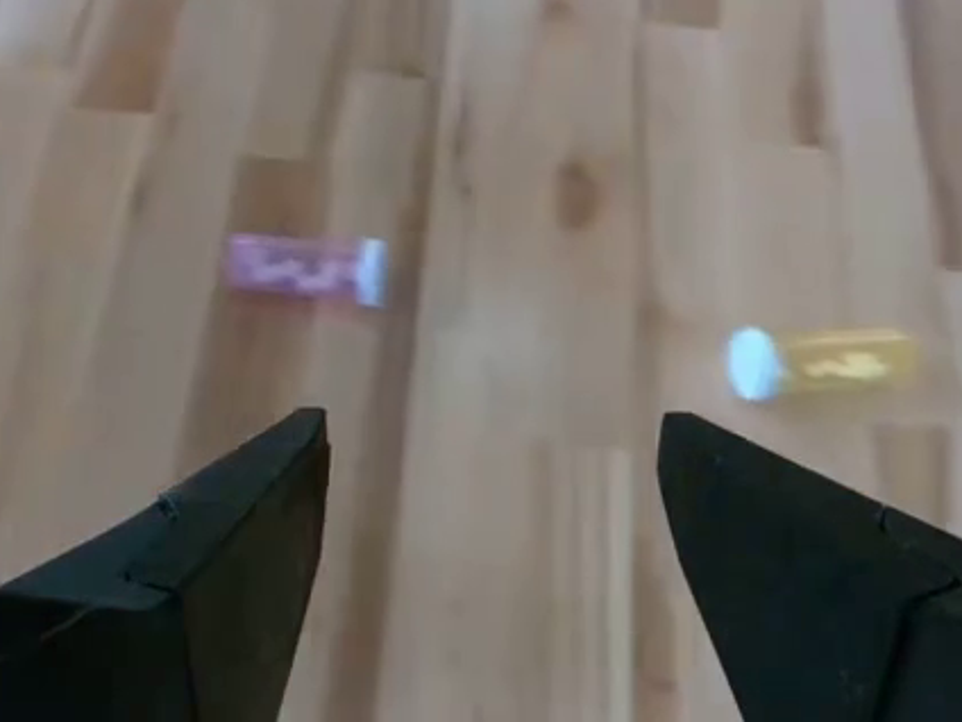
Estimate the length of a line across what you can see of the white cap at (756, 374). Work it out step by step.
Physical size ≈ 2.8 cm
Edge pixels: (756, 328), (756, 400)
Size in pixels = 400 - 328 = 72 px
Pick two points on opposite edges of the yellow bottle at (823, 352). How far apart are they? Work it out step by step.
Physical size ≈ 2.3 cm
Edge pixels: (823, 332), (823, 389)
Size in pixels = 389 - 332 = 57 px
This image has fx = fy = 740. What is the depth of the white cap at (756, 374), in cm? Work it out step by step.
Distance = focal length × physical size / size in pixels = 740 × 2.8 / 72 = 28.8 cm
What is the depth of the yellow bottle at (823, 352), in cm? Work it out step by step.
Distance = focal length × physical size / size in pixels = 740 × 2.3 / 57 = 29.9 cm
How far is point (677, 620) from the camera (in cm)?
26.8
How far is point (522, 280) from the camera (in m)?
0.311
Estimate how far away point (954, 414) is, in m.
0.293
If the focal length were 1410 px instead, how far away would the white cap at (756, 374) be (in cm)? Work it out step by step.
Distance = focal length × physical size / size in pixels = 1410 × 2.8 / 72 = 54.8 cm
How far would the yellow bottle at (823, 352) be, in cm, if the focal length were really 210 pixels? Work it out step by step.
Distance = focal length × physical size / size in pixels = 210 × 2.3 / 57 = 8.5 cm
